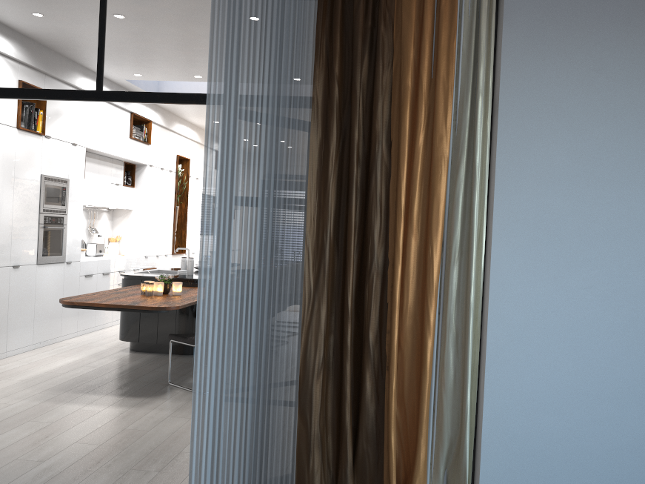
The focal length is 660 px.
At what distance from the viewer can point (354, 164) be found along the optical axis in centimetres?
295

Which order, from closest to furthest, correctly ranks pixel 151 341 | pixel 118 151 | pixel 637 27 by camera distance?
pixel 637 27, pixel 151 341, pixel 118 151

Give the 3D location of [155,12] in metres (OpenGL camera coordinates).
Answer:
(-0.87, 1.20, -3.46)

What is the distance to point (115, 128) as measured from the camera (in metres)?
9.18

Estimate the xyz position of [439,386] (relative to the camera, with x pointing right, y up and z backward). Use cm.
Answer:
(54, -66, -300)

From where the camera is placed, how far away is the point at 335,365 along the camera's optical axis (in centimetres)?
299

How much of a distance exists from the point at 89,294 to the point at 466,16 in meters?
4.43

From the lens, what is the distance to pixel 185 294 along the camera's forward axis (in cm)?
648

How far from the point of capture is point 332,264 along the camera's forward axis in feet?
9.78

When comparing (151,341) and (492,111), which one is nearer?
(492,111)

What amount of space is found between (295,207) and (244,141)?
1.32ft

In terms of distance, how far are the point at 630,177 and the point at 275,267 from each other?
5.54ft

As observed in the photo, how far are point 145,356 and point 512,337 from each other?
5.21 m

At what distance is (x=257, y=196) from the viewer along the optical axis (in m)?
3.14

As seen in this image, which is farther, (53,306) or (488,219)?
(53,306)

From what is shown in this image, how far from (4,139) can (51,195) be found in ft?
4.28

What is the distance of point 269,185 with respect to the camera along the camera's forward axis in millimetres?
3137

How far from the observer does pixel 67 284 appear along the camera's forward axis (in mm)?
8114

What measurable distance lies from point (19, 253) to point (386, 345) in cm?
540

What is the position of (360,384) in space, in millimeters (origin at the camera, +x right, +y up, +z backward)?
(173, -649, -2996)

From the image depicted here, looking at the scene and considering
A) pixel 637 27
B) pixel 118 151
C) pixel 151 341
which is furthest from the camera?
pixel 118 151

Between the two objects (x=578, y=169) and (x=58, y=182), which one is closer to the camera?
(x=578, y=169)

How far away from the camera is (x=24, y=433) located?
179 inches
